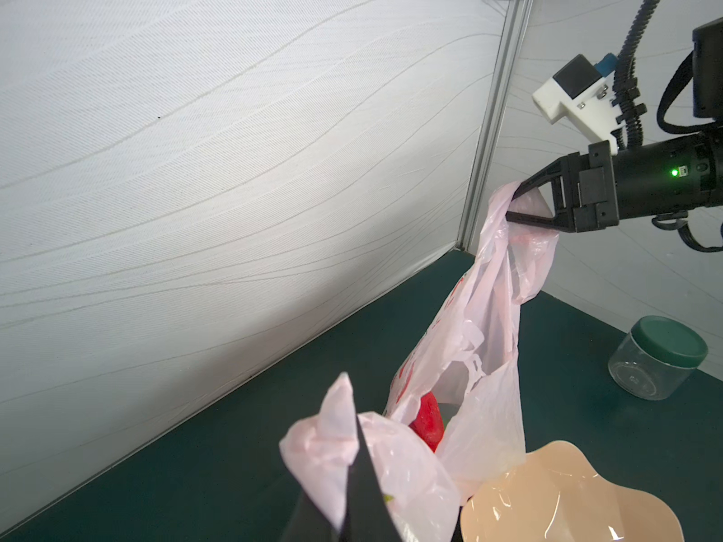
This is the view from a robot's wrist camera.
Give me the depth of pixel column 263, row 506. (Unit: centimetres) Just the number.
40.2
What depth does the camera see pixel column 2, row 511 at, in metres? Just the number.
0.319
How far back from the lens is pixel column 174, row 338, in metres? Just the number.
0.383
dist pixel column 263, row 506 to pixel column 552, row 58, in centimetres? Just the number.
84.3
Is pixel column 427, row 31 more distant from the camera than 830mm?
no
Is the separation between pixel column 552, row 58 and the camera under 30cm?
no
